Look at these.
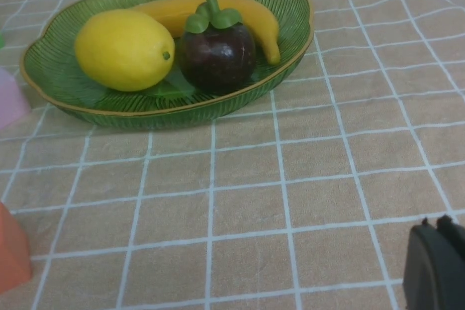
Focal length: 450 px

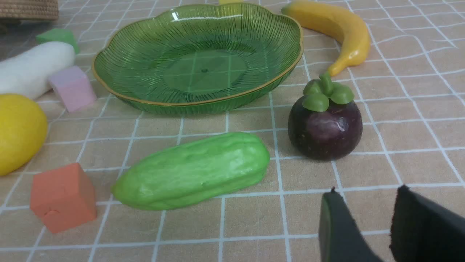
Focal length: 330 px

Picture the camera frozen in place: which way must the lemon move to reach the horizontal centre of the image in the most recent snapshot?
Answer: Right
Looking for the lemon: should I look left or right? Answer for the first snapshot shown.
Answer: Left
